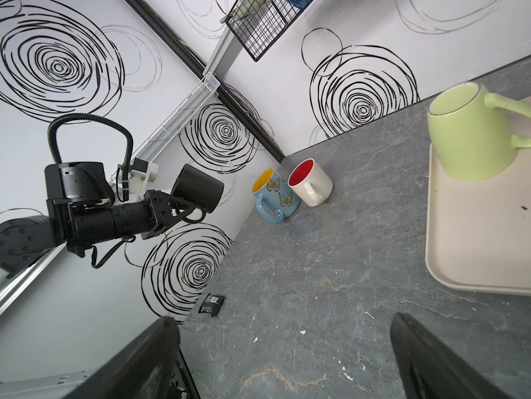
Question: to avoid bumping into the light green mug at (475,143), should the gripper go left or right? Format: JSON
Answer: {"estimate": "left"}

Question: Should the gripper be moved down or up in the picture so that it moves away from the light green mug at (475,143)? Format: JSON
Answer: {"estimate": "down"}

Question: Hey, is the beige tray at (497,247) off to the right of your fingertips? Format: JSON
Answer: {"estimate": true}

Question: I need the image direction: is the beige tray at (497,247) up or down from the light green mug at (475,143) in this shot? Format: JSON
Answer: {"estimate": "down"}

